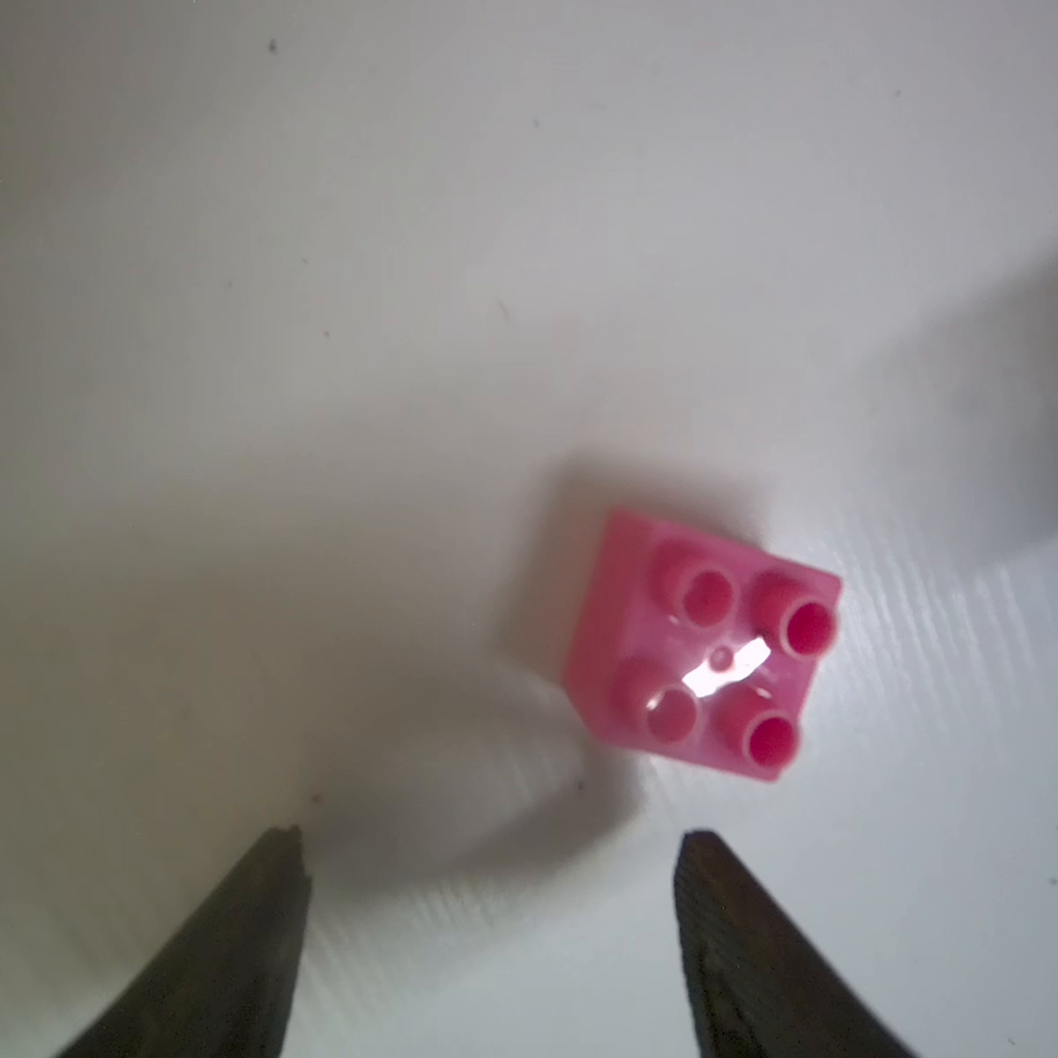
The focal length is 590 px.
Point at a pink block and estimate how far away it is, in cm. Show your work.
Position in the image: (703, 641)
Opposite edges: (580, 615), (810, 682)
Apparent span = √((810 - 580)² + (682 - 615)²) = 240 px
Physical span ≈ 3.5 cm
Depth = focal length × physical span / apparent span = 590 × 3.5 / 240 = 8.6 cm
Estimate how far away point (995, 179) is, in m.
0.095
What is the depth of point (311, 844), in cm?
9.9
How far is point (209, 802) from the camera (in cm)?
9.6
